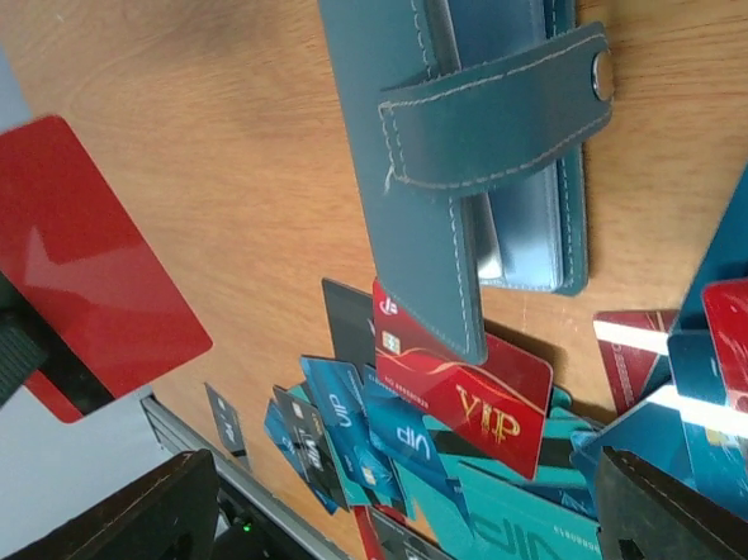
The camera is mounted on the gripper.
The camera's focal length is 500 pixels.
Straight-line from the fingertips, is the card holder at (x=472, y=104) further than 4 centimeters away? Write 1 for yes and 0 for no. 1
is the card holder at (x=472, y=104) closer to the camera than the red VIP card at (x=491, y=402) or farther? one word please closer
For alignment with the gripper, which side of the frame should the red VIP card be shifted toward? left
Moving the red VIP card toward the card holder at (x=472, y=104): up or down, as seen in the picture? up
